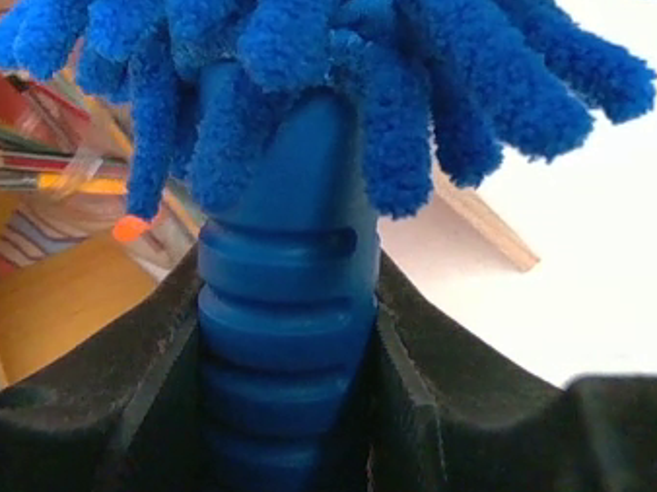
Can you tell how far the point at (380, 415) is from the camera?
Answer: 10.1 cm
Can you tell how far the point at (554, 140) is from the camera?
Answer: 7.8 cm
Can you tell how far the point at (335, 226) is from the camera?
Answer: 10.2 cm
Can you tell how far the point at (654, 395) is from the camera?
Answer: 3.7 cm
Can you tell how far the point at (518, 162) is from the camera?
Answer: 43.5 cm
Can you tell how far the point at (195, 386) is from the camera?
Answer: 9.9 cm
